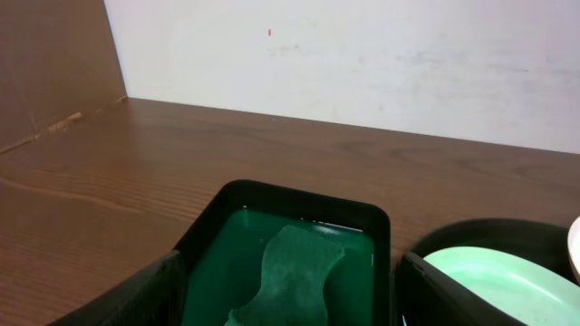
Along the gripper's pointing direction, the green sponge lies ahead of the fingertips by 5.3 inches.
